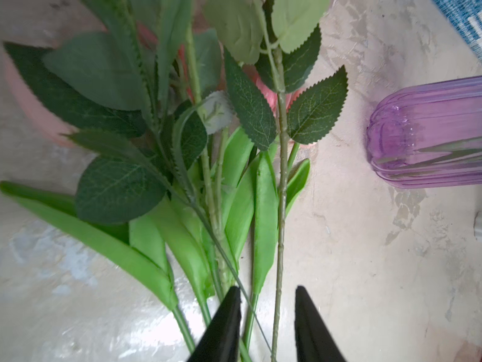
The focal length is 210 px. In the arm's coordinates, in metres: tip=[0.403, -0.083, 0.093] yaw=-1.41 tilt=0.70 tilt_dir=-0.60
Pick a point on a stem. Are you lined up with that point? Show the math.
Stem: pixel (179, 317)
Spot straight below the gripper: (233, 263)
Offset right in the picture ≈ -0.030 m
Offset up in the picture ≈ -0.036 m
Picture right, in the arm's axes = (cos(yaw), sin(yaw)) = (cos(-1.41), sin(-1.41)) = (0.160, -0.987)
Picture up, in the arm's axes = (-sin(yaw), cos(yaw)) = (0.987, 0.160)
Move = offset right × picture right + offset up × picture up = -0.030 × (0.160, -0.987) + (-0.036) × (0.987, 0.160) = (-0.040, 0.024) m
New position = tip + move = (0.403, -0.083) + (-0.040, 0.024) = (0.363, -0.059) m
Distance to move = √((-0.040)² + 0.024²) = 0.047 m
Lined up (within 0.02 m)? 0.047 ≥ 0.02, so no
